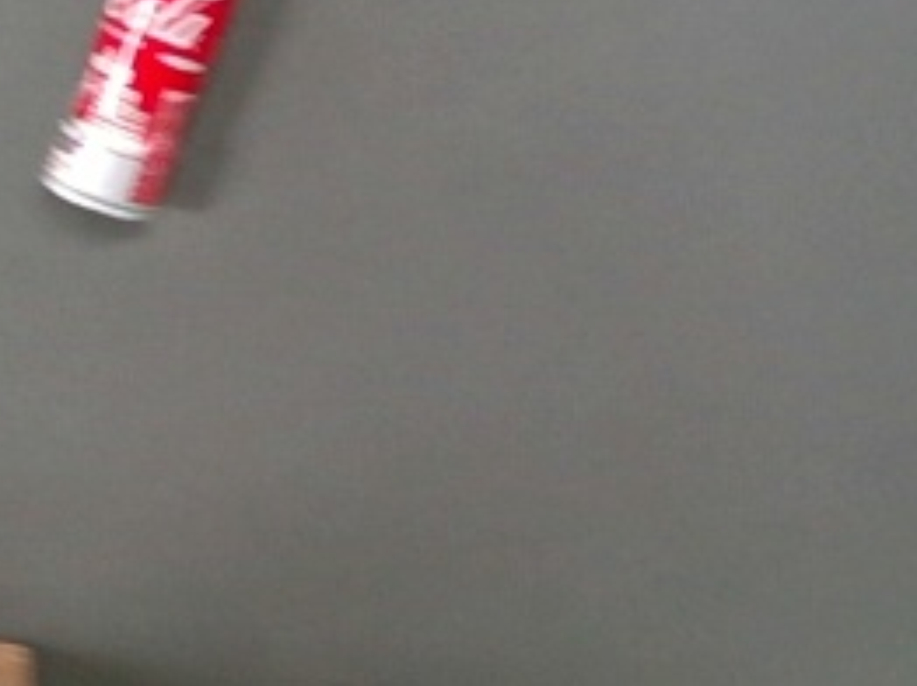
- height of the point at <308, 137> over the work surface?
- 0.0 centimeters
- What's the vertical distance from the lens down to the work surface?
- 64.3 centimeters
